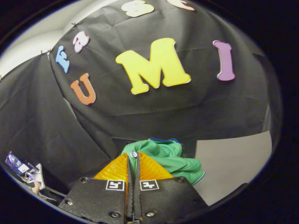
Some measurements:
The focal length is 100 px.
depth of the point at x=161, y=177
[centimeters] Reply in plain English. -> The depth of the point at x=161, y=177 is 7.5 centimeters.
